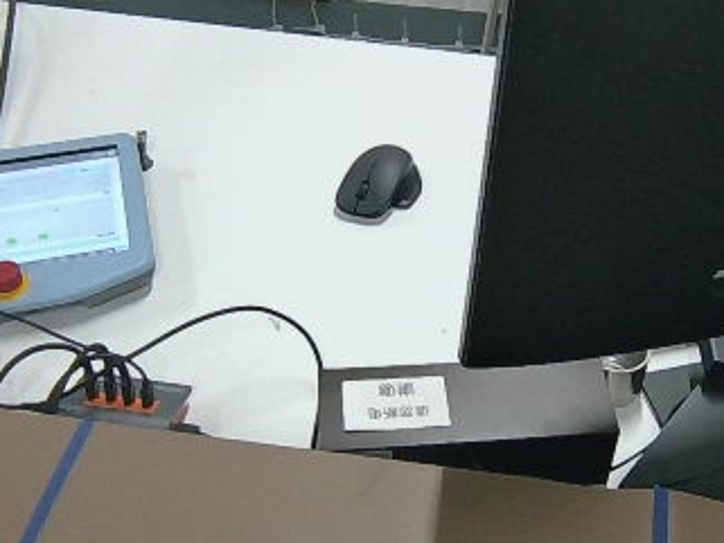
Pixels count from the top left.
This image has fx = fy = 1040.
The width across the mouse works out to 3.5 in.
From the lens, the mouse is about 41.4 in away.
